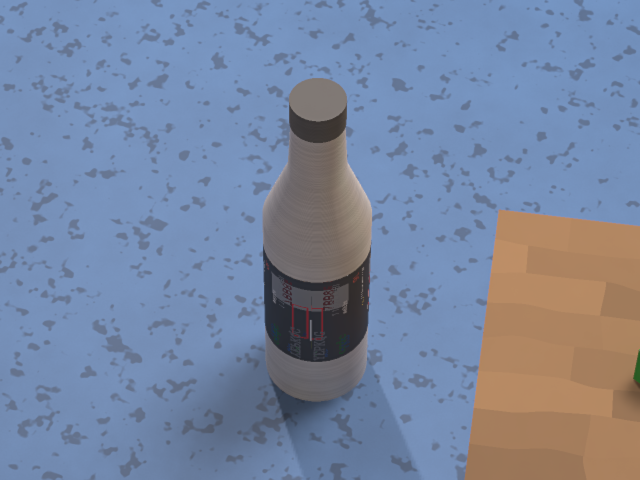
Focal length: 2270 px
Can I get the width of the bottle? roughly 6 cm
